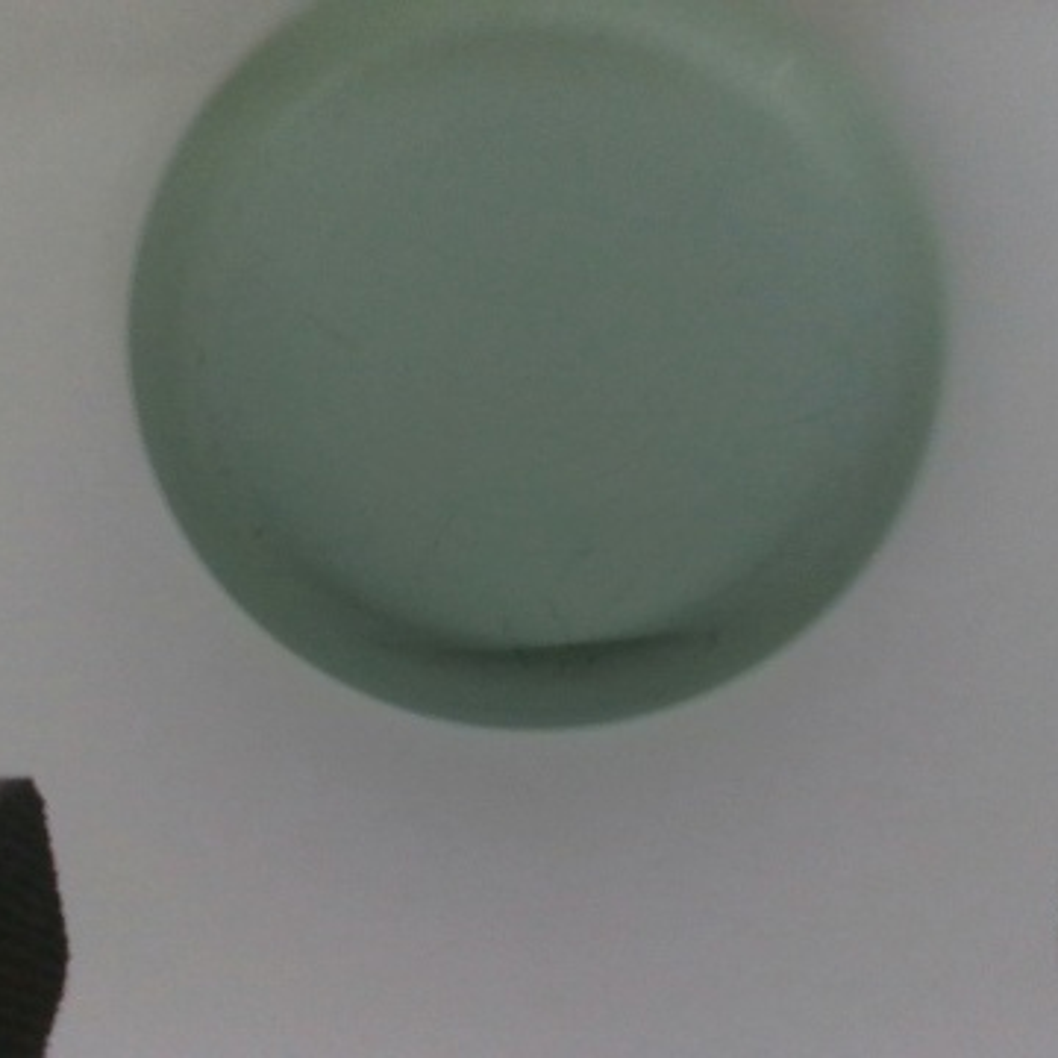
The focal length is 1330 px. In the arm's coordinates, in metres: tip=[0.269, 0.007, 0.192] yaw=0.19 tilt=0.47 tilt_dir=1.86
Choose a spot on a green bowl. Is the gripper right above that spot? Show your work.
Green bowl: pixel (542, 304)
Going straight down, the gripper lands at: (584, 724)
Gap right in the image ≈ -0.005 m
Gap up in the image ≈ 0.100 m
Image right, in the arm's axes = (cos(yaw), sin(yaw)) = (cos(0.19), sin(0.19)) = (0.982, 0.189)
Image up, in the arm's axes = (-sin(yaw), cos(yaw)) = (-0.189, 0.982)
Move = gap right × image right + gap up × image up = -0.005 × (0.982, 0.189) + 0.100 × (-0.189, 0.982) = (-0.024, 0.097) m
New position = tip + move = (0.269, 0.007) + (-0.024, 0.097) = (0.245, 0.104) m
Distance to move = √((-0.024)² + 0.097²) = 0.100 m
Lined up (within 0.02 m)? 0.100 ≥ 0.02, so no
